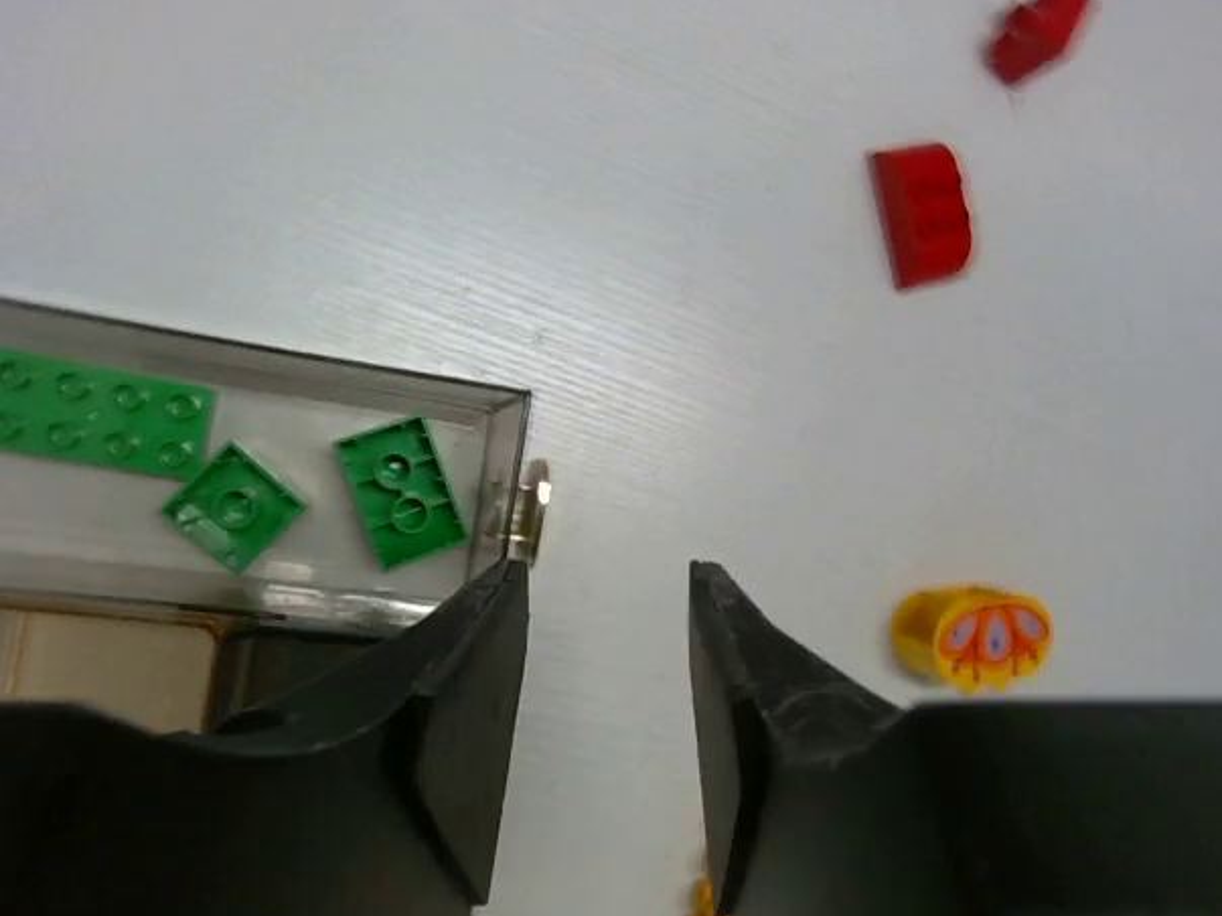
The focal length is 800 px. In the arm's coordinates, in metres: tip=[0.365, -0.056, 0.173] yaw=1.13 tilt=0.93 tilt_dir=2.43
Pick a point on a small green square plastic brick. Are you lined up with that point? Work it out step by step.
Small green square plastic brick: pixel (236, 507)
Spot straight below the gripper: (482, 536)
Error right in the picture: about -0.085 m
Error up in the picture: about 0.012 m
Picture right, in the arm's axes = (cos(yaw), sin(yaw)) = (cos(1.13), sin(1.13)) = (0.427, 0.904)
Picture up, in the arm's axes = (-sin(yaw), cos(yaw)) = (-0.904, 0.427)
Move = error right * picture right + error up * picture up = -0.085 * (0.427, 0.904) + 0.012 * (-0.904, 0.427) = (-0.047, -0.072) m
Target = tip + move = (0.365, -0.056) + (-0.047, -0.072) = (0.318, -0.128) m
Length of the move = sqrt((-0.047)^2 + (-0.072)^2) = 0.086 m
Lined up (within 0.02 m)? 0.086 >= 0.02, so no
